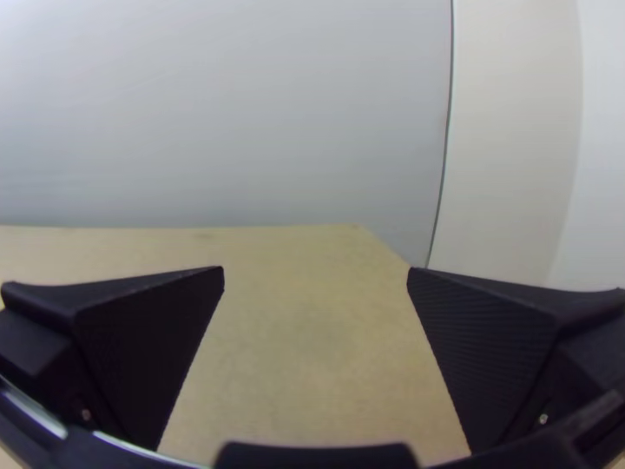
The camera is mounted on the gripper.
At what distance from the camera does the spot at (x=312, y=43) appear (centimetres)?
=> 52.3
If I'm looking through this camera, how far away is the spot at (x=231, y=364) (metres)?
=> 0.248
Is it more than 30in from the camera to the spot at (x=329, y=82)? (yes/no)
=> No
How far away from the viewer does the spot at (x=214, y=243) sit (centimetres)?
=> 48.7
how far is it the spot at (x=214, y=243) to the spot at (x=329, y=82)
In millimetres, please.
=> 396
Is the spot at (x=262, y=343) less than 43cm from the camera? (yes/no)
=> Yes
